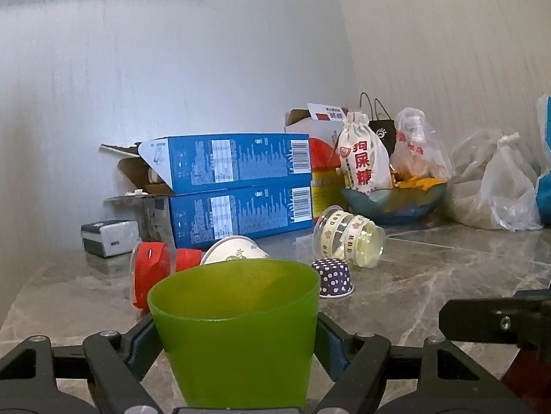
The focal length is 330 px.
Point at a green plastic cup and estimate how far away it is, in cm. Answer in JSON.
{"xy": [237, 325], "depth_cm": 10.2}
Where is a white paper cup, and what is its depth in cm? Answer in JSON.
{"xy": [232, 248], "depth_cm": 28.3}
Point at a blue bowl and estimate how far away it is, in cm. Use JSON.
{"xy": [394, 207], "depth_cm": 56.7}
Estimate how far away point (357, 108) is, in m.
1.103
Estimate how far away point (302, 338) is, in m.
0.115
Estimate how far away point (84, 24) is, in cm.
62.4
